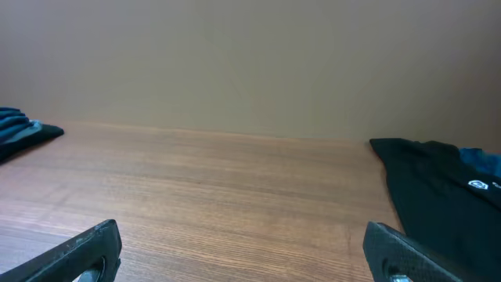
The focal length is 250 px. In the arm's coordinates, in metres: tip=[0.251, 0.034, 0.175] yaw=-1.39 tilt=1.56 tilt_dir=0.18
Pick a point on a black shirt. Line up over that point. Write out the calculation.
Black shirt: pixel (430, 196)
Going straight down, the gripper lands: below the image
Error right in the image: about 0.284 m
Error up in the image: about 0.247 m
Image right, in the arm's axes = (cos(yaw), sin(yaw)) = (cos(-1.39), sin(-1.39)) = (0.180, -0.984)
Image up, in the arm's axes = (-sin(yaw), cos(yaw)) = (0.984, 0.180)
Move = error right * image right + error up * image up = 0.284 * (0.180, -0.984) + 0.247 * (0.984, 0.180) = (0.294, -0.235) m
Target = tip + move = (0.251, 0.034) + (0.294, -0.235) = (0.545, -0.201) m
Distance to move = sqrt(0.294^2 + (-0.235)^2) = 0.376 m
Lined up before moving (within 0.02 m)? 0.376 >= 0.02, so no
